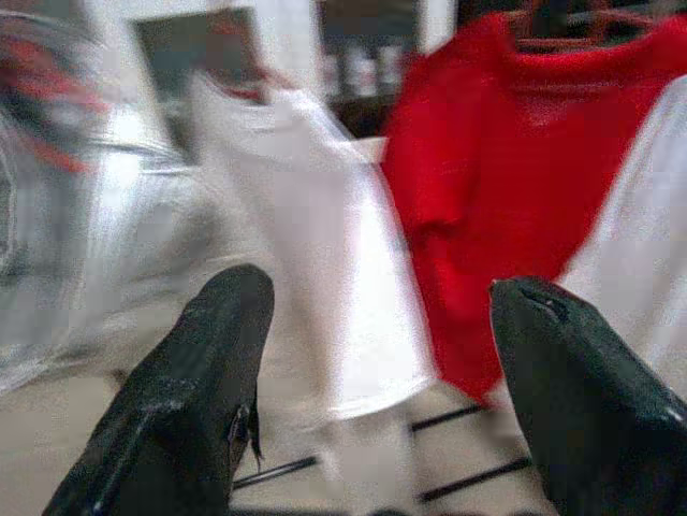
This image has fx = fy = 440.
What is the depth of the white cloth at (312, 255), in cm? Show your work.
True size: about 27.1 cm
Endpoints: (268, 106), (359, 415)
Apparent size = sqrt((359 - 268)^2 + (415 - 106)^2) = 322 px
Distance from the camera = focal length * true size / apparent size = 440 * 27.1 / 322 = 37.0 cm
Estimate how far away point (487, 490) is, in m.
0.819
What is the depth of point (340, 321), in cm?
35.5
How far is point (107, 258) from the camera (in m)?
0.304
